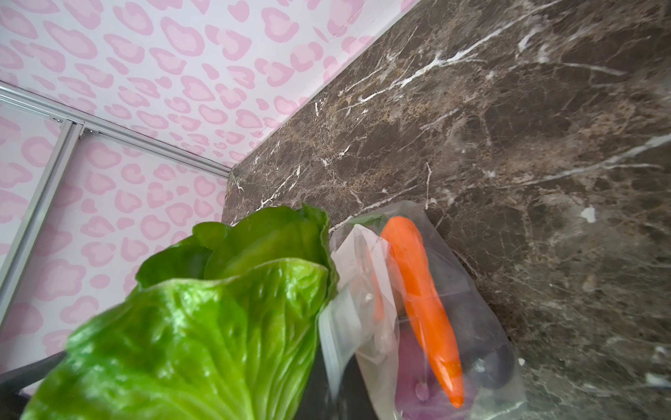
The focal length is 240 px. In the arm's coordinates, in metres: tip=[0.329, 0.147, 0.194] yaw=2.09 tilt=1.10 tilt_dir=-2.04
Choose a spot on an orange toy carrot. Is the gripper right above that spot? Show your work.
Orange toy carrot: at (446, 359)
Spot straight below the gripper: (447, 328)
Offset right in the picture ≈ -0.004 m
Offset up in the picture ≈ -0.019 m
Picture right, in the arm's axes = (cos(yaw), sin(yaw)) = (cos(2.09), sin(2.09)) = (-0.496, 0.868)
Picture up, in the arm's axes = (-sin(yaw), cos(yaw)) = (-0.868, -0.496)
Move = offset right × picture right + offset up × picture up = -0.004 × (-0.496, 0.868) + (-0.019) × (-0.868, -0.496) = (0.018, 0.006) m
Goal = tip + move = (0.329, 0.147) + (0.018, 0.006) = (0.347, 0.153) m
Length of the move = √(0.018² + 0.006²) = 0.019 m
Lined up (within 0.02 m)? 0.019 < 0.02, so yes
